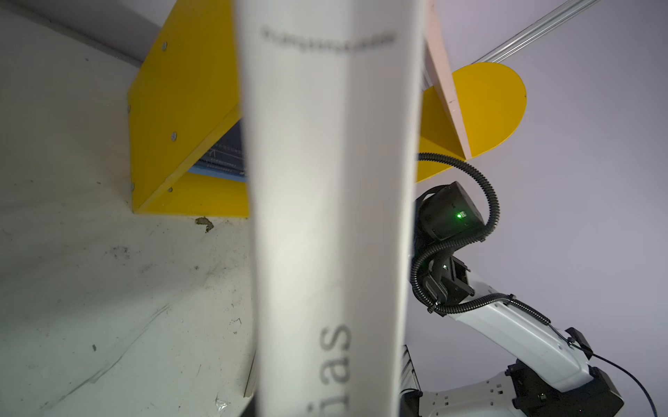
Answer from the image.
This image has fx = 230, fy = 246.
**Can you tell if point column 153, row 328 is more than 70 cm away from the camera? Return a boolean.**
False

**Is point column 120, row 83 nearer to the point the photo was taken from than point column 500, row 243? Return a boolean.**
True

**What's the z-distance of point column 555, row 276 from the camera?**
62.7 cm.

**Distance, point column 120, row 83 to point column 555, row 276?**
104.1 cm.

